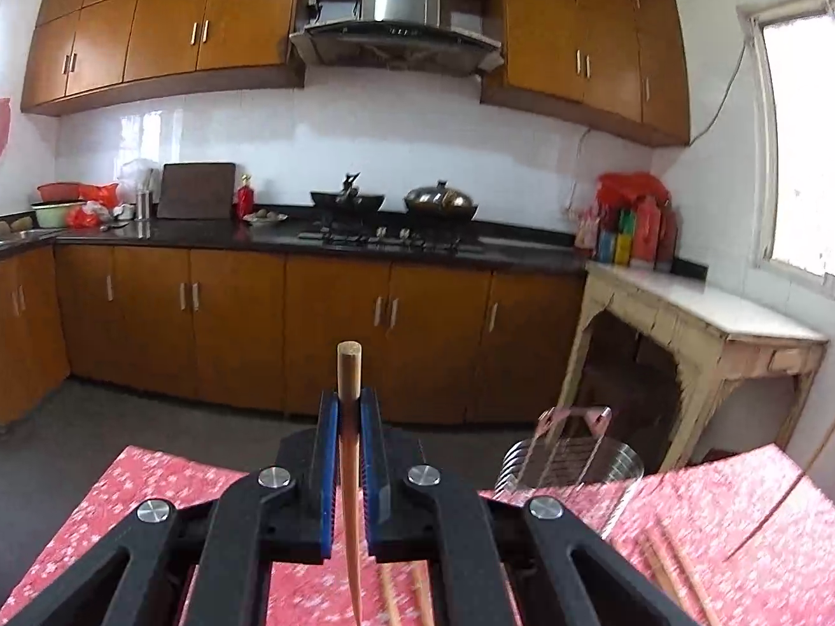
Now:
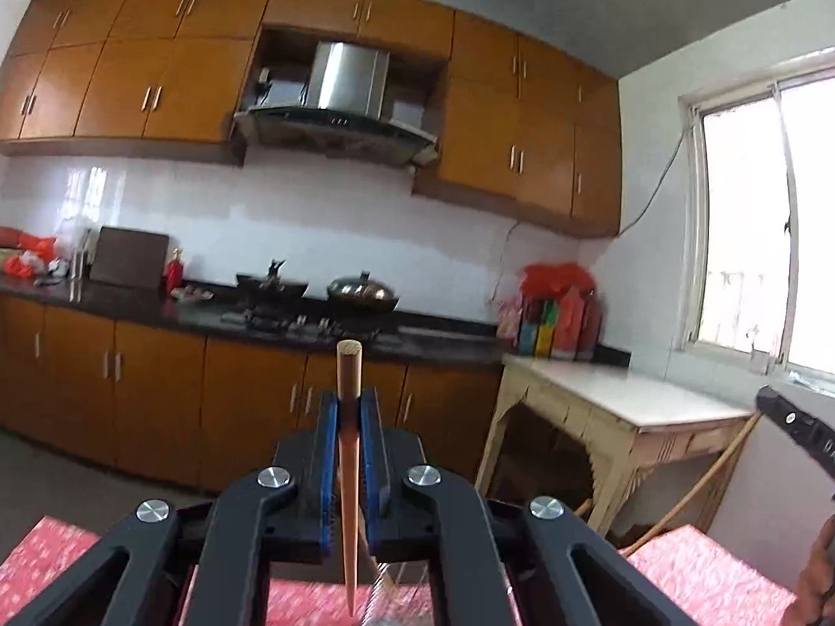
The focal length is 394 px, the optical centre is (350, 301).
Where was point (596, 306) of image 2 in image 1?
[672, 218]
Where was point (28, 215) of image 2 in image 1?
[86, 168]
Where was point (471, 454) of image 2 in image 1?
[556, 363]
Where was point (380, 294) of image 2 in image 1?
[459, 201]
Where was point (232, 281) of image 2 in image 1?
[306, 200]
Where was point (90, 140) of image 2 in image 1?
[141, 83]
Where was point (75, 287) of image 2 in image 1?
[143, 226]
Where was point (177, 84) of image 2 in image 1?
[224, 16]
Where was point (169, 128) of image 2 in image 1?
[223, 57]
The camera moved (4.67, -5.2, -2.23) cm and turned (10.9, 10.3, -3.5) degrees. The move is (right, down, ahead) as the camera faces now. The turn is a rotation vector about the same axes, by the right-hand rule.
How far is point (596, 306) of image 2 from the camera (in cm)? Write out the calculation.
In image 1: (672, 218)
Lens distortion: too large to triangulate
Depth ~ 174.3 cm
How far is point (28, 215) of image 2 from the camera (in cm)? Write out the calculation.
In image 1: (86, 168)
Lens distortion: too large to triangulate
Depth ~ 168.2 cm
